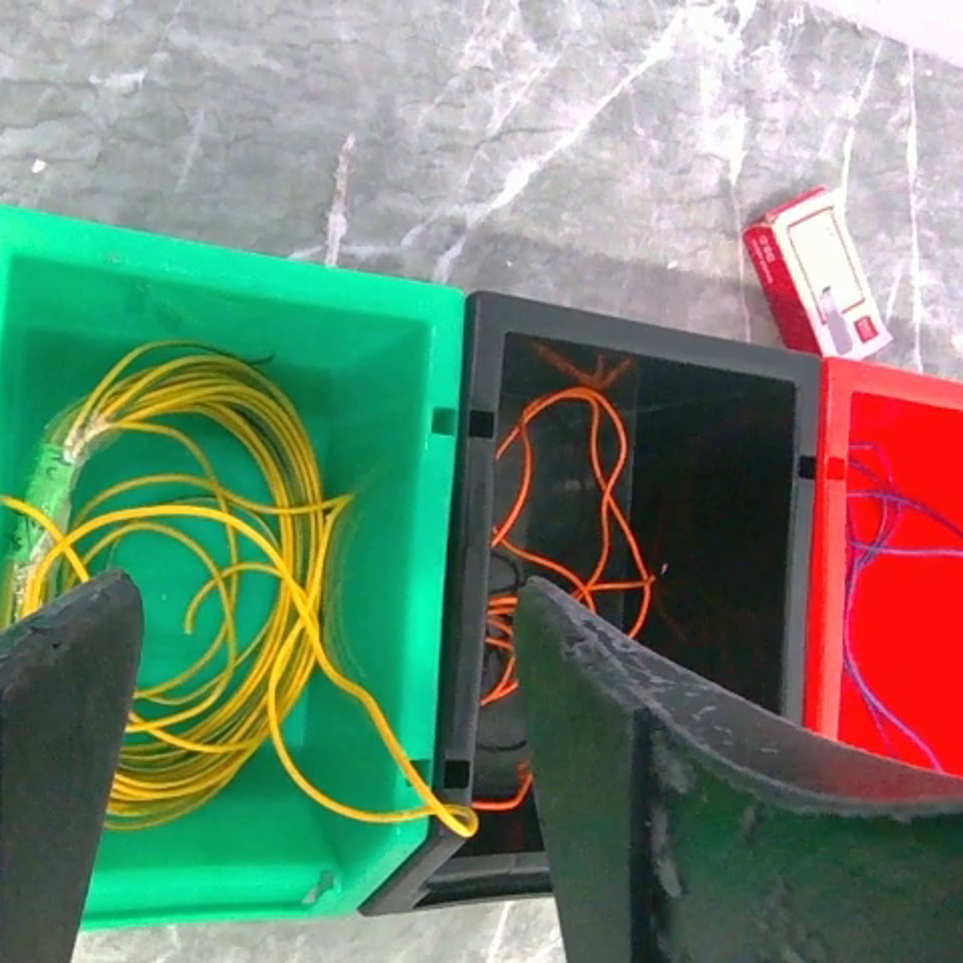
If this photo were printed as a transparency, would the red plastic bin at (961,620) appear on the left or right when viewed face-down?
left

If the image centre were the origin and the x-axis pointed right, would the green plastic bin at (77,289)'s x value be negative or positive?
negative

